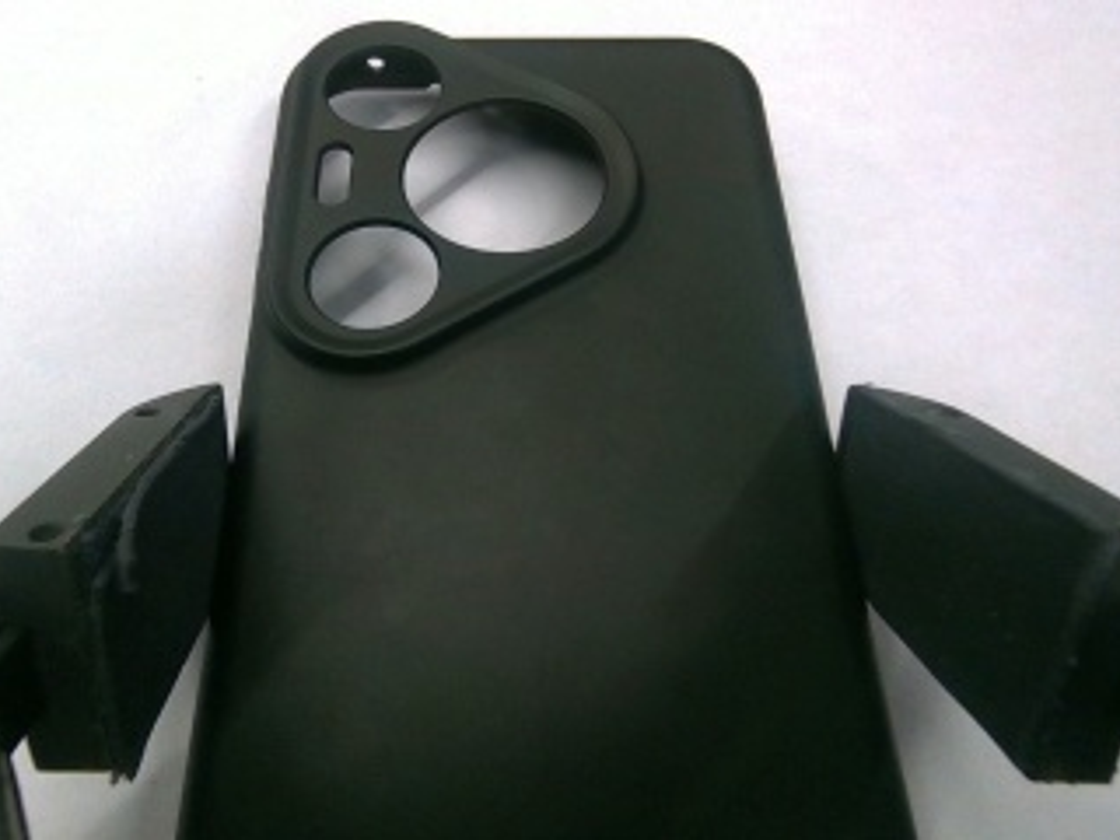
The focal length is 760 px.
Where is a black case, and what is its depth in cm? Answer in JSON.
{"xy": [540, 638], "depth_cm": 8.0}
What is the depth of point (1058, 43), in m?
0.139
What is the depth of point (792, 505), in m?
0.085
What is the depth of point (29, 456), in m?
0.107
